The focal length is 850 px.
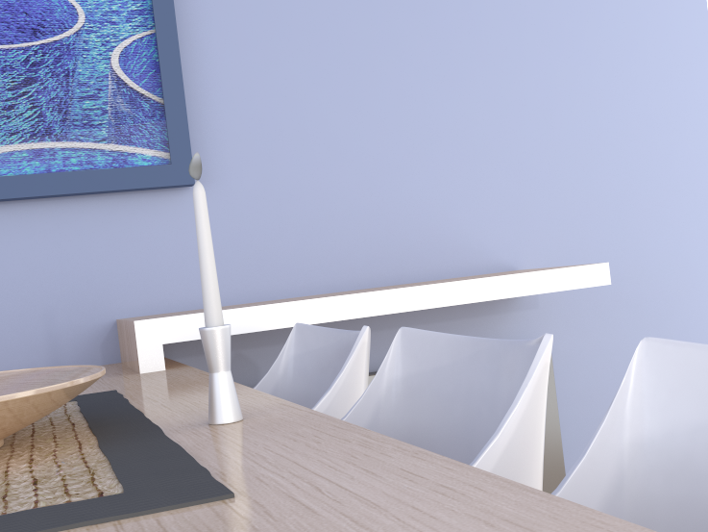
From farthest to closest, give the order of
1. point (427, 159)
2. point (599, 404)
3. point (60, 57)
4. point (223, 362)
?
point (599, 404)
point (427, 159)
point (60, 57)
point (223, 362)

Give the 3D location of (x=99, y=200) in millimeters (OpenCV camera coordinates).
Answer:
(-715, -184, 2358)

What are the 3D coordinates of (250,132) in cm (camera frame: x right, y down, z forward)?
(-31, -40, 252)

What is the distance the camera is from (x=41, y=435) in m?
1.12

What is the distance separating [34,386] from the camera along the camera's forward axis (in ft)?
3.98

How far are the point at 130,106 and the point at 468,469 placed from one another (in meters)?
1.89

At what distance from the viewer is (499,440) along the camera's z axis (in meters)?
0.97

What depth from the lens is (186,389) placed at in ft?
4.94

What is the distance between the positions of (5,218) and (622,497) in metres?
1.91

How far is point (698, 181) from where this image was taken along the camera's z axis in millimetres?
3096

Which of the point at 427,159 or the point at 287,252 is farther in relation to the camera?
the point at 427,159

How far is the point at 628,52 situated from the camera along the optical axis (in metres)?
3.02

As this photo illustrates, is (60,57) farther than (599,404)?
No

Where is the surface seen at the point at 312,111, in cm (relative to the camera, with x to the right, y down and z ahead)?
(-13, -47, 260)

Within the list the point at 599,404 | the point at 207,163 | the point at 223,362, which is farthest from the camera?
the point at 599,404

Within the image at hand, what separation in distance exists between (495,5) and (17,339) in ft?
5.98

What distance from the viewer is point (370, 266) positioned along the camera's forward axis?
8.66 ft

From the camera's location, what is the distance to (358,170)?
8.66ft

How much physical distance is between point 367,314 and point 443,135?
86 cm

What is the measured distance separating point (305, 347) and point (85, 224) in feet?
2.68

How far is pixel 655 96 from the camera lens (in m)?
3.05

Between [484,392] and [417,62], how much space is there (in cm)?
170

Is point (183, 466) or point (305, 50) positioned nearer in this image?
point (183, 466)
